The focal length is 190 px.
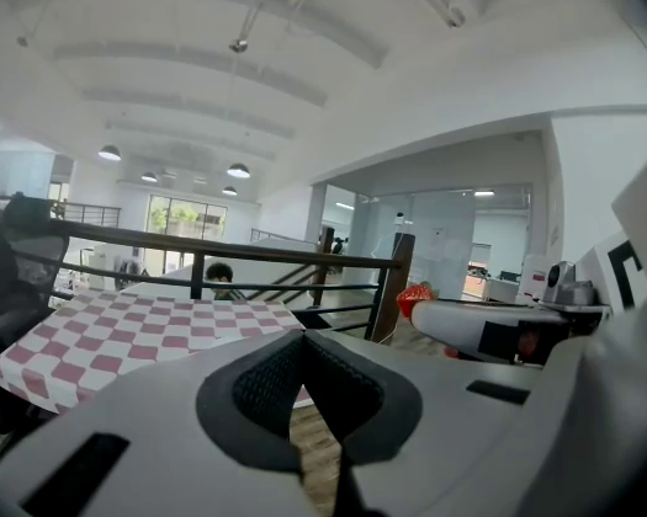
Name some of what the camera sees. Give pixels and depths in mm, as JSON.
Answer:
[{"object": "strawberry", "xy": [414, 294], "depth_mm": 142}]

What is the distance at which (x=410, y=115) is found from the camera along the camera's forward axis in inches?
60.29

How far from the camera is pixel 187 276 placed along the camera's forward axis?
1.907m

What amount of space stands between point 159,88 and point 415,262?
20.477 ft

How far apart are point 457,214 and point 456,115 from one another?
2142mm

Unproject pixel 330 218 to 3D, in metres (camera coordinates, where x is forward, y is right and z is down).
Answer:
(4.665, 0.198, -1.017)

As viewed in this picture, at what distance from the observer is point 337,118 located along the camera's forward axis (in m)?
2.650

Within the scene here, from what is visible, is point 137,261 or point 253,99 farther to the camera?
point 137,261

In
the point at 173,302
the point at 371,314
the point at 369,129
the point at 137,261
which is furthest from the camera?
the point at 137,261

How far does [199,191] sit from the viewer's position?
192.70 inches

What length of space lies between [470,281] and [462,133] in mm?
2453

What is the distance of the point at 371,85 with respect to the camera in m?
1.956

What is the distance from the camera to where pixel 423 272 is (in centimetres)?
340.1

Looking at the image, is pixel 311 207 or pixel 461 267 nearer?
pixel 461 267

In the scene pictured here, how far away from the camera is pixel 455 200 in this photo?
9.588 ft

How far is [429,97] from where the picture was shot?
52.49 inches

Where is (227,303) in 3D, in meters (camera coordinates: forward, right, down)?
(0.821, -0.458, 0.226)

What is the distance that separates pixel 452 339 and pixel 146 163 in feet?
24.385
